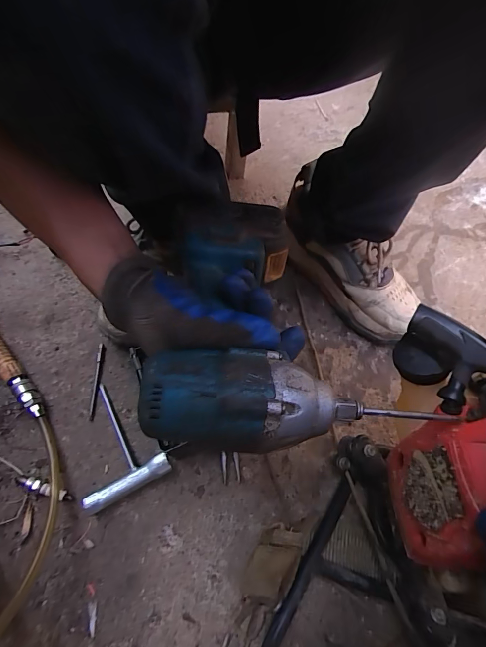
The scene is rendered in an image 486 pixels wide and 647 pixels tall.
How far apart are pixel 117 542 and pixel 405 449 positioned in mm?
296

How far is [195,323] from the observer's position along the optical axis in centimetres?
23.8

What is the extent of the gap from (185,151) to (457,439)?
289 mm

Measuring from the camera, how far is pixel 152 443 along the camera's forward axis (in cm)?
41.2

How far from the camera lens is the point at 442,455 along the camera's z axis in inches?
9.87

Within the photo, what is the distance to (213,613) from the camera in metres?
0.331

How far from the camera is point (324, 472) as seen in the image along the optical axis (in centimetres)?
41.7

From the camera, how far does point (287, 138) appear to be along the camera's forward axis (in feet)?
2.575

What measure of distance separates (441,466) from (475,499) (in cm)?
3.1

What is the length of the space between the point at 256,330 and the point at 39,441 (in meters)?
0.321

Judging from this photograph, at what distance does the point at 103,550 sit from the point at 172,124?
38.8 centimetres

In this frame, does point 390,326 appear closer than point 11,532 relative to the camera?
No

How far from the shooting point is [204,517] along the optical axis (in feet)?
1.225

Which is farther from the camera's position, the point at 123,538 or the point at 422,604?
the point at 123,538

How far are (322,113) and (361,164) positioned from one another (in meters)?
0.571

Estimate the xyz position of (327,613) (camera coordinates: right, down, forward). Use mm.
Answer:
(82, 282, 338)

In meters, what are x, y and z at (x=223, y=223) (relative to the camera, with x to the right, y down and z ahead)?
(-0.018, -0.093, 0.339)

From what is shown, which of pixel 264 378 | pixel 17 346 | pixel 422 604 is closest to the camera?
pixel 264 378

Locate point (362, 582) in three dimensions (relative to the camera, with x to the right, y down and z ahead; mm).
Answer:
(116, 252, 338)

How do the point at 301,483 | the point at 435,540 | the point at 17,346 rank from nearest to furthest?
the point at 435,540
the point at 301,483
the point at 17,346

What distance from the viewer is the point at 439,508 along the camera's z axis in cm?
24.6

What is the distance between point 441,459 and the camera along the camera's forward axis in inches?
9.88

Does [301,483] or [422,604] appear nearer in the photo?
[422,604]
